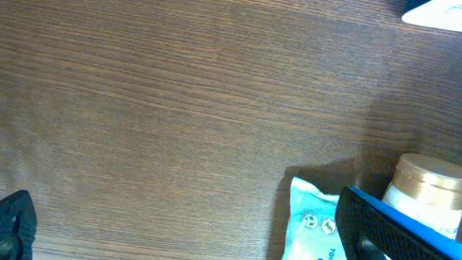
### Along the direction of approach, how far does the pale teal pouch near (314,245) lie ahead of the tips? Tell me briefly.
About 11.6 centimeters, forward only.

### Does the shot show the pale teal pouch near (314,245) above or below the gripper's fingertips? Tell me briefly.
In the shot, the pale teal pouch near (314,245) is below the gripper's fingertips.

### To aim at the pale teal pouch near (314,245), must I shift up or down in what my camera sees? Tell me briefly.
Down, in the image.

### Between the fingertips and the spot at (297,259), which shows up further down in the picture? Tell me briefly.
In the picture, the spot at (297,259) appears further down.

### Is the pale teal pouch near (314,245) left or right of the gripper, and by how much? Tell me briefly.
Best guess: 11.3 centimeters right.

